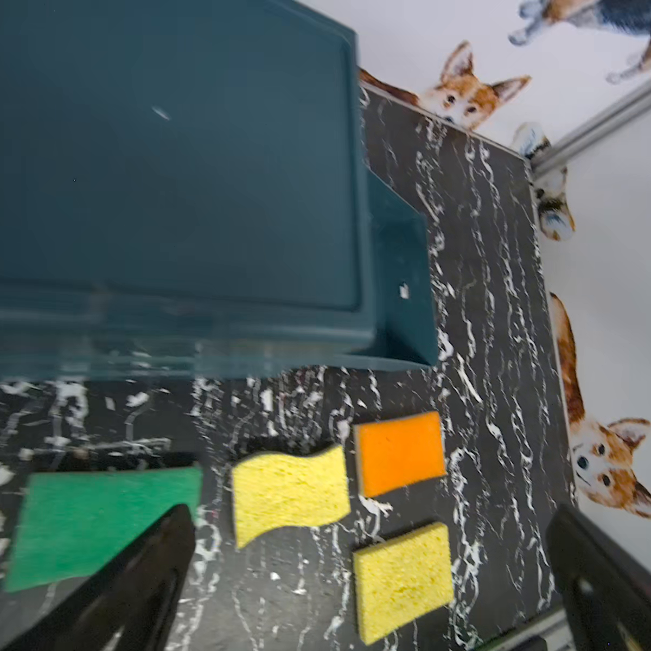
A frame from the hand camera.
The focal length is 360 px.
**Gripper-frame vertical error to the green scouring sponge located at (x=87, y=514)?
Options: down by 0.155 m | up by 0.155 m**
down by 0.155 m

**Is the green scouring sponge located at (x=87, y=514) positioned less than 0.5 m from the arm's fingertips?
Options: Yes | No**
Yes

